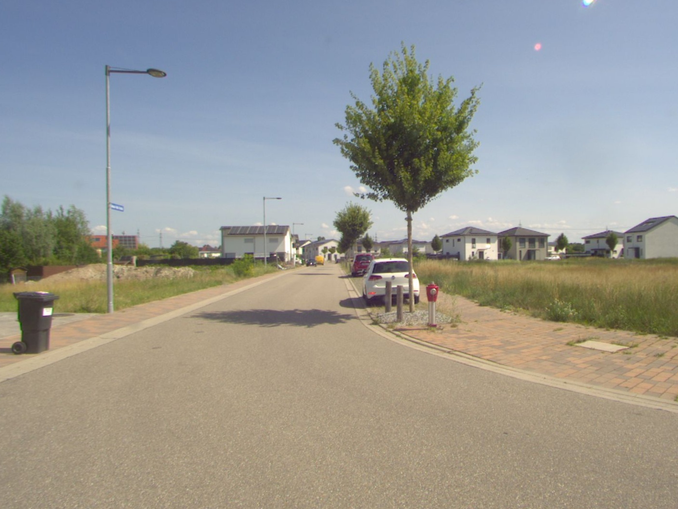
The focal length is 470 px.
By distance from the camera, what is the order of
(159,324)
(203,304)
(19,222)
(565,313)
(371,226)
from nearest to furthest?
(565,313) → (159,324) → (203,304) → (371,226) → (19,222)

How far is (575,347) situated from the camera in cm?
782

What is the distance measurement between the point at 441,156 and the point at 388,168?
130 centimetres

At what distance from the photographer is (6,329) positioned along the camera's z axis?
10032mm

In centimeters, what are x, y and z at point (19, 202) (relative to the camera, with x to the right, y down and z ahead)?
(-4324, -682, 6720)

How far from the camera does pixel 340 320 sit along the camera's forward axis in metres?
12.0

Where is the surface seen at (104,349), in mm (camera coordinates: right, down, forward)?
(-3916, 1527, 8217)

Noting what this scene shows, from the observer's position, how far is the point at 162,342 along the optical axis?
886 centimetres

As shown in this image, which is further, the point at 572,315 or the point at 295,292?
the point at 295,292

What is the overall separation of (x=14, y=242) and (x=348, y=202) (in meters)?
36.3

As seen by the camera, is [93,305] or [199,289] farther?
[199,289]

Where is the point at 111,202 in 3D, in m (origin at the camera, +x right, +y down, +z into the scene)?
(-6.15, -1.36, 13.27)

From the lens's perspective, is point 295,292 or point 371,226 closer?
point 295,292

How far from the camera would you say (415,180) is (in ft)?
37.7

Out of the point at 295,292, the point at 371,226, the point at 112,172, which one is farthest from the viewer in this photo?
the point at 371,226

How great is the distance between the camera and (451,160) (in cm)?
1169

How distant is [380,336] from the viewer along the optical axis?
31.7ft

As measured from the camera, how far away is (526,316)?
11.1 metres

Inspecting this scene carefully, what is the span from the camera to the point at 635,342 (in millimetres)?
7839

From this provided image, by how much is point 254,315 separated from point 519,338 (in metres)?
7.02

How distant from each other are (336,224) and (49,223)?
4112cm

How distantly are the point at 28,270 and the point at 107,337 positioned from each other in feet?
188

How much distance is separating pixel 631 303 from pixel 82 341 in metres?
10.6
